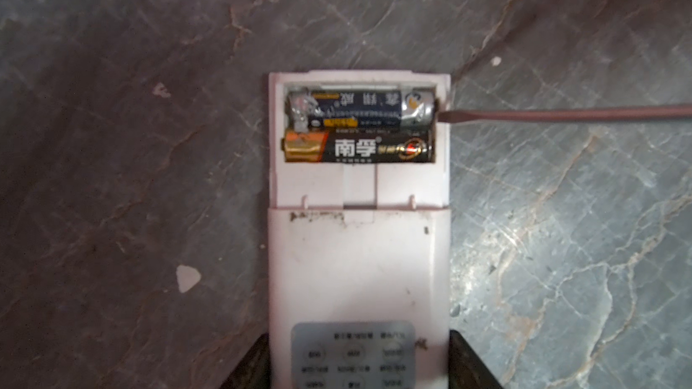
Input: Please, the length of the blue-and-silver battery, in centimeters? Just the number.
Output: 4.4
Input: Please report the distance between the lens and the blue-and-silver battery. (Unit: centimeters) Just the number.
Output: 8.5
